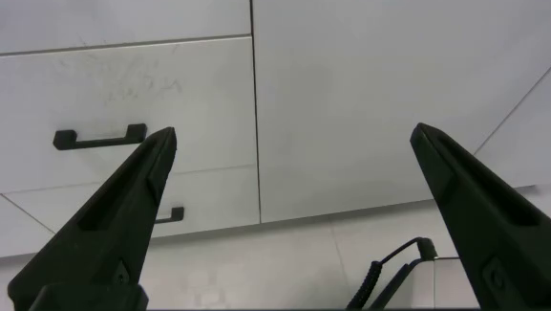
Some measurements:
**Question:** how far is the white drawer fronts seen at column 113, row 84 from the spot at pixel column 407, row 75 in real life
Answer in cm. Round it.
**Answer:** 34 cm.

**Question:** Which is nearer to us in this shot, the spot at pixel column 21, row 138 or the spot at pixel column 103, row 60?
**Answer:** The spot at pixel column 103, row 60.

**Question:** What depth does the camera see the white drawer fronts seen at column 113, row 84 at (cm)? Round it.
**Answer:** 34 cm.

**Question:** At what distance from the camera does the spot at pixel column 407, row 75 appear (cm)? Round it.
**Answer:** 38 cm.

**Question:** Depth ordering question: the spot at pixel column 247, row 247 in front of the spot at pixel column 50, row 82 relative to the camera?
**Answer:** No.

